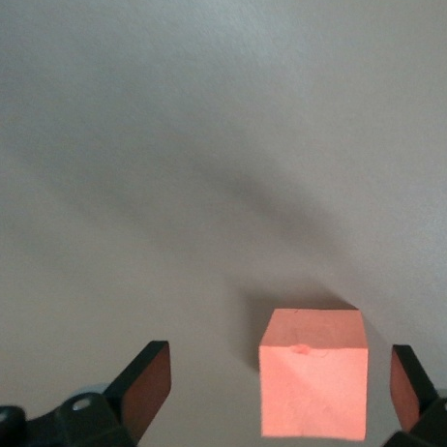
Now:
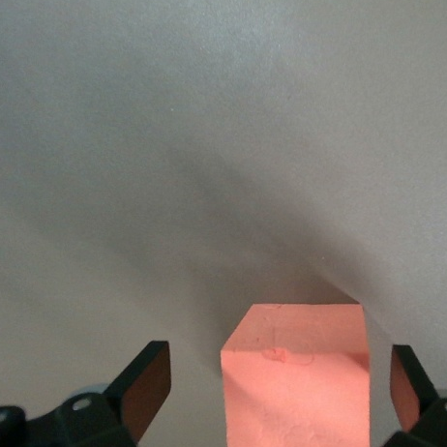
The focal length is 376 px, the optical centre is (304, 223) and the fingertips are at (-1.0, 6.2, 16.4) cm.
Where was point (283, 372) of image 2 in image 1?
[305, 362]
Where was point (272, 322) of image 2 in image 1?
[293, 324]
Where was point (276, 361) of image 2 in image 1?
[300, 354]
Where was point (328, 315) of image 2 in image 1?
[335, 319]
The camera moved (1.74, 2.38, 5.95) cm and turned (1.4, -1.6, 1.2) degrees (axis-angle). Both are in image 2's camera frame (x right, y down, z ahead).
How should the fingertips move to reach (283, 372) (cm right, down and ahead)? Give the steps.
In image 1: (305, 362)
Lens distortion: small
With the camera's turn undone = (305, 362) rotated by (-1.4, 1.6, -1.2) degrees = (319, 372)
Shift in x = 319 - 283 = 36 px
Pixels from centre = 319 - 304 = 15 px
Depth = (focal length * move right - pixels from centre * move ahead) / shift = (376 * 1.74 - 15 * 5.95) / 36 = (654.24 - 89.25) / 36 = 564.99 / 36 = 15.7 cm
Right of the camera = (x - centre x) * depth / focal length = (283 - 304) * 15.7 / 376 = -0.9 cm
Down from the camera = (y - centre y) * depth / focal length = (372 - 223) * 15.7 / 376 = 6.2 cm
From the fingertips = (right, down, depth) - fingertips = (-0.9, 6.2, 15.7) - (-1.0, 6.2, 16.4) = (0.1, 0.0, -0.7) cm
Would the fingertips close on that exact spot? yes
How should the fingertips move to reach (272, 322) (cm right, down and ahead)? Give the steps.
In image 1: (293, 324)
Lens distortion: small
With the camera's turn undone = (293, 324) rotated by (-1.4, 1.6, -1.2) degrees = (306, 334)
Shift in x = 306 - 272 = 34 px
Pixels from centre = 306 - 304 = 2 px
Depth = (focal length * move right - pixels from centre * move ahead) / shift = (376 * 1.74 - 2 * 5.95) / 34 = (654.24 - 11.9) / 34 = 642.34 / 34 = 18.9 cm
Right of the camera = (x - centre x) * depth / focal length = (272 - 304) * 18.9 / 376 = -1.6 cm
Down from the camera = (y - centre y) * depth / focal length = (322 - 223) * 18.9 / 376 = 5.0 cm
From the fingertips = (right, down, depth) - fingertips = (-1.6, 5.0, 18.9) - (-1.0, 6.2, 16.4) = (-0.6, -1.2, 2.5) cm
Would the fingertips close on that exact spot? no
